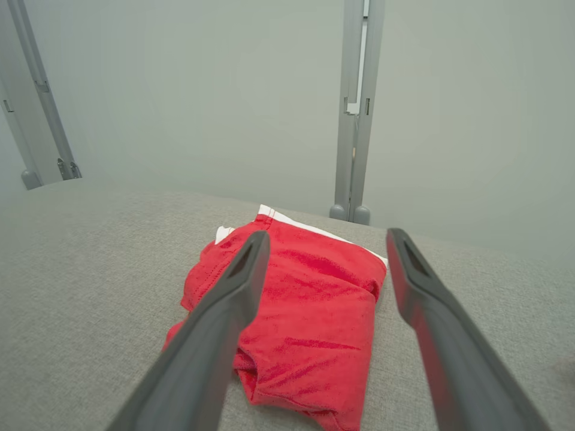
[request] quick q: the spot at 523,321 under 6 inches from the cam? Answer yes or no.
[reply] No
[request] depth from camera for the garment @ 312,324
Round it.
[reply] 8 inches
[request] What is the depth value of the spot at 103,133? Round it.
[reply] 39 inches
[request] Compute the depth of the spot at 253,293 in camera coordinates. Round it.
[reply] 3 inches
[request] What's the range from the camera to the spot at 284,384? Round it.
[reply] 7 inches
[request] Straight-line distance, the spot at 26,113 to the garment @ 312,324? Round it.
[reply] 48 inches
